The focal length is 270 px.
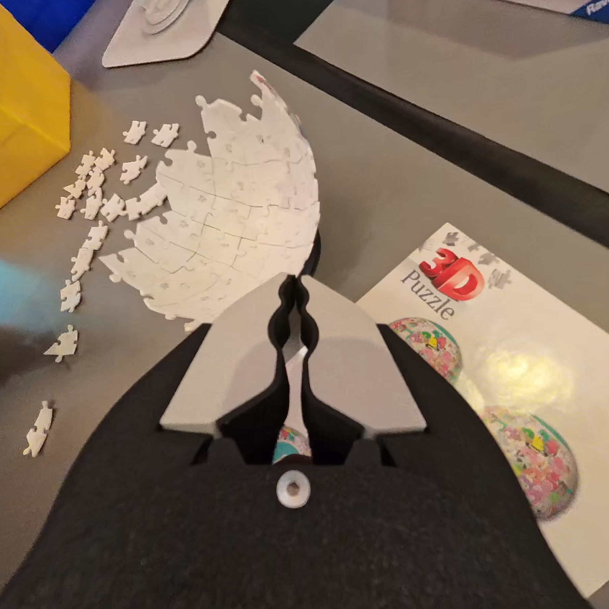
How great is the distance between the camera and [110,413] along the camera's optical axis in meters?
0.07

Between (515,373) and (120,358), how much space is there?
0.28 m

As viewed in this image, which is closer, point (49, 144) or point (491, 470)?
point (491, 470)

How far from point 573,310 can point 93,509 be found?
7.49 inches

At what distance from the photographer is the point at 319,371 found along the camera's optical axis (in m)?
0.08

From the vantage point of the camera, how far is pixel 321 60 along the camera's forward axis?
0.24 metres

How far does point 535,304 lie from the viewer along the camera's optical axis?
0.459 feet

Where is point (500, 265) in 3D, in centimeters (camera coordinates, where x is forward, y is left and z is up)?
(15.0, -10.5, 2.1)

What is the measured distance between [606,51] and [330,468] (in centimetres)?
26.2

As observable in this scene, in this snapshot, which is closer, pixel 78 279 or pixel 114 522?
pixel 114 522

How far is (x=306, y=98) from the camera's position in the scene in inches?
9.12

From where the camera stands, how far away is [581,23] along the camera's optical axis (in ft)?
0.54

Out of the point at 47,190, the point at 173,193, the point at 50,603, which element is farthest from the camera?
the point at 47,190

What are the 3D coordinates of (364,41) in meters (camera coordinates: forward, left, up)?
(0.224, -0.049, 0.218)

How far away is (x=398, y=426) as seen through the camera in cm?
6.5

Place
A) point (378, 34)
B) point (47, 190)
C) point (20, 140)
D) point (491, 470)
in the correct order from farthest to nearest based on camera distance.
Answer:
point (47, 190), point (20, 140), point (378, 34), point (491, 470)

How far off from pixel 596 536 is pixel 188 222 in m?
0.26

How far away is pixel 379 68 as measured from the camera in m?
0.21

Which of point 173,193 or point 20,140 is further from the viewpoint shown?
point 20,140

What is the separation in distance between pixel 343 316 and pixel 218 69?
33.9cm

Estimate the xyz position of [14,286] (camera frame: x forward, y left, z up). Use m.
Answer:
(0.331, 0.363, 0.023)

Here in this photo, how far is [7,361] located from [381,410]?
41.6cm

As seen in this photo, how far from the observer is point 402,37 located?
0.692 feet
